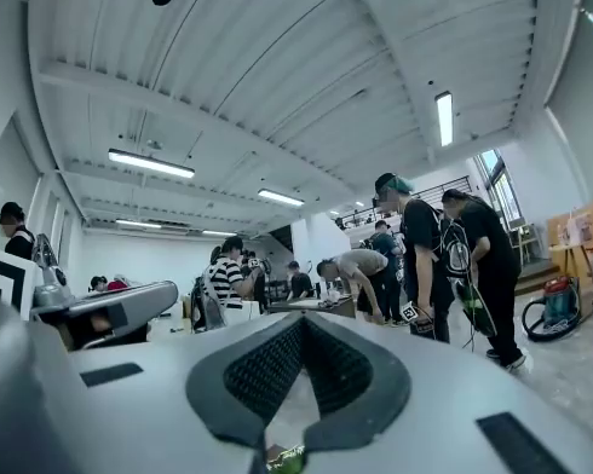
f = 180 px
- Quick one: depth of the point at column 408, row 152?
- 114.2 inches
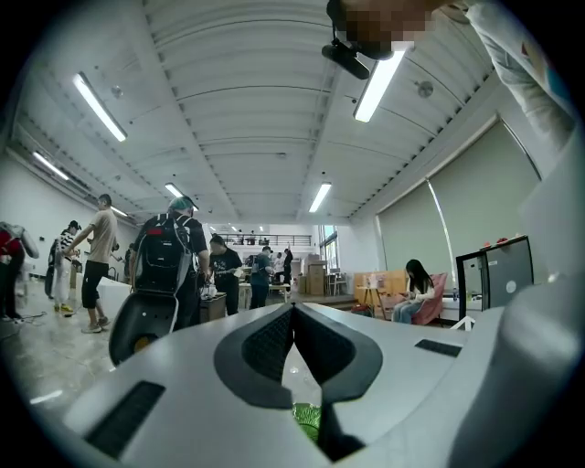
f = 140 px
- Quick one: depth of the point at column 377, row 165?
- 89.1 inches
